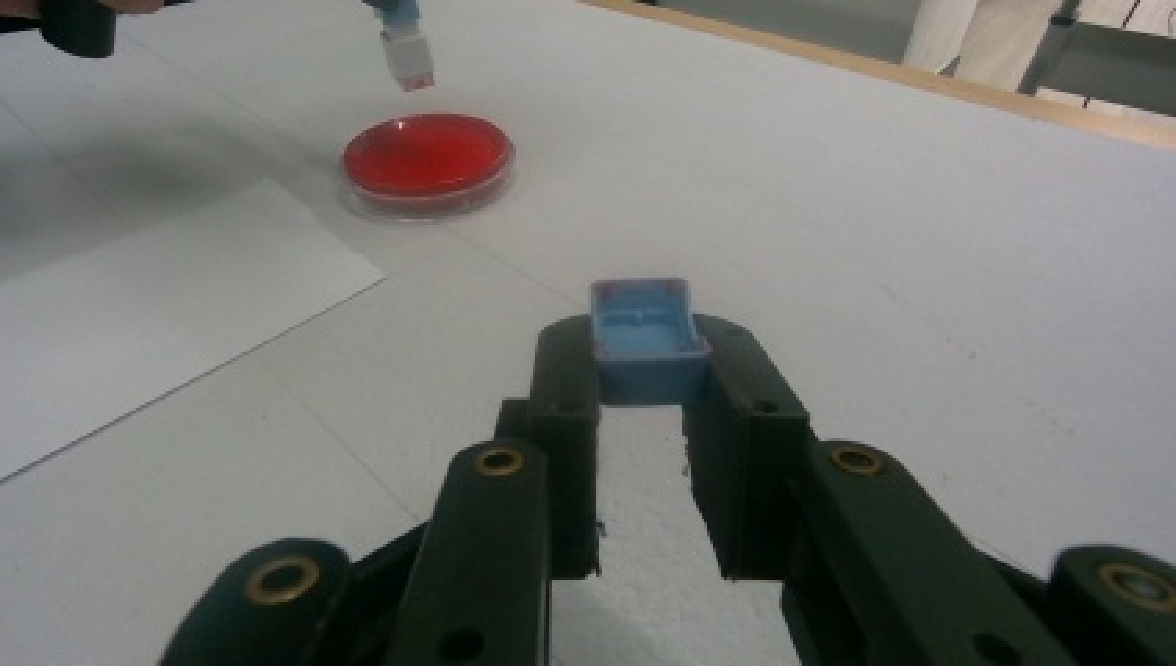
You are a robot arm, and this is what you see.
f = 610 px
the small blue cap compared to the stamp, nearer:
the small blue cap
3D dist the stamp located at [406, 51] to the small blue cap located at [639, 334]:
202 mm
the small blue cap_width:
18 mm
